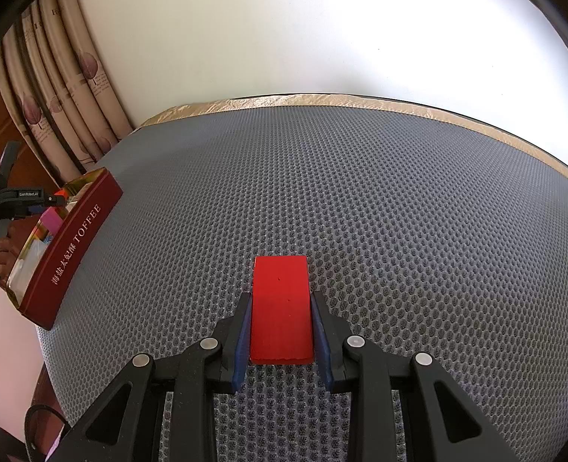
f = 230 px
Give me the range from the camera to the point at column 222, row 307.
=> 14.0 centimetres
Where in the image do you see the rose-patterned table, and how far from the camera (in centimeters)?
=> no rose-patterned table in this image
